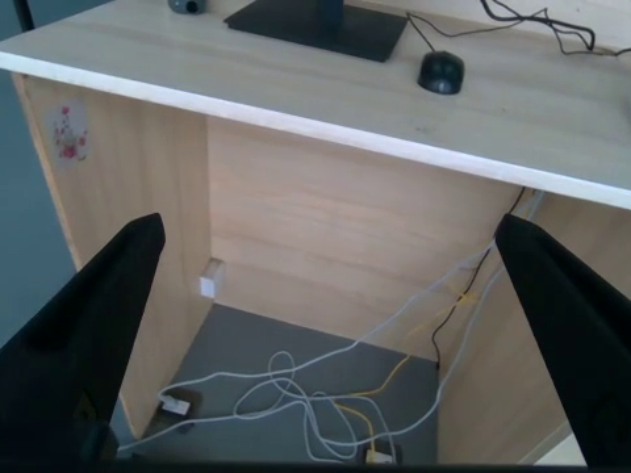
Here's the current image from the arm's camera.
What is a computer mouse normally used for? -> It is used to move a pointer and click on things on a computer screen.
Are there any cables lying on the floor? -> Yes, several cables are lying on the floor.
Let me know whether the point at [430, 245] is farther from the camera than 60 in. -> No
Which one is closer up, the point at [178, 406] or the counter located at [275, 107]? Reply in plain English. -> Of the point at [178, 406] and the counter located at [275, 107], nearest the camera position is the counter located at [275, 107].
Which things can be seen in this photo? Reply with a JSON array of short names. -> ["desk", "computer mouse", "black stand base", "white cables", "yellow cable", "black cables", "floral sticker", "grey floor", "black gripper fingers"]
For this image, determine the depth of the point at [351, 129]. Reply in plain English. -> The scene depth at the point at [351, 129] is 15.2 in.
